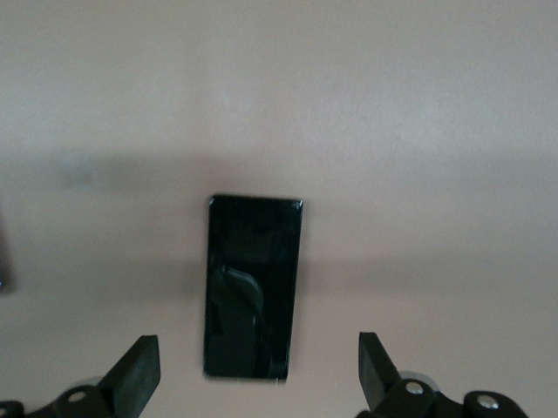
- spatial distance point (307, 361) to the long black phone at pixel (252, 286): 89 millimeters.
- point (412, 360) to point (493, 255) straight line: 117 millimeters.
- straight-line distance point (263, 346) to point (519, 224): 240 millimeters.
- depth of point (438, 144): 266 millimeters.
